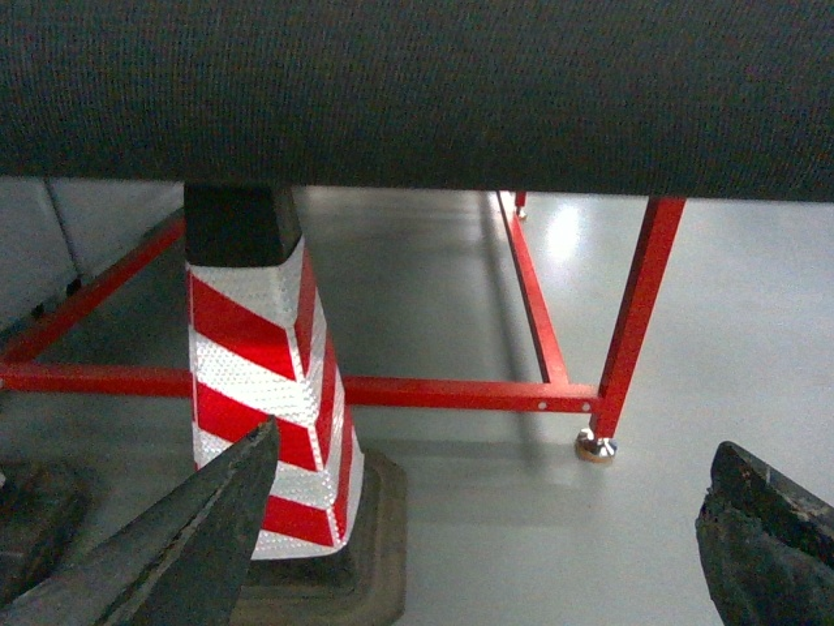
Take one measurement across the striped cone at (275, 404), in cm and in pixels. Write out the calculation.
True size ≈ 19.1 cm
Edge pixels: (193, 427), (342, 387)
Size in pixels = sqrt((342 - 193)^2 + (427 - 387)^2) = 154 px
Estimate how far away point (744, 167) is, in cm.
14.3
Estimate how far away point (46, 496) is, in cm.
82.0
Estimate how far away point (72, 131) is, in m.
0.138
